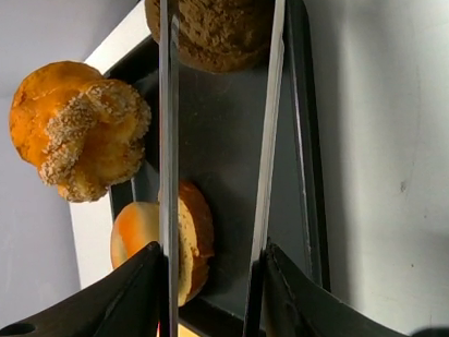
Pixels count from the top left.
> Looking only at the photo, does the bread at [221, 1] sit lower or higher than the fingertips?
The bread at [221, 1] is higher in the photo.
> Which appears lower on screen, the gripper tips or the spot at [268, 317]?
The spot at [268, 317] is lower in the image.
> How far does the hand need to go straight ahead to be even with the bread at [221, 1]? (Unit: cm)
Ignoring sideways offset, the bread at [221, 1] is ahead of the fingertips along the gripper's pointing direction by 12 centimetres.
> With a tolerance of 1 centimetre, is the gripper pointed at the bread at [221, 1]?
no
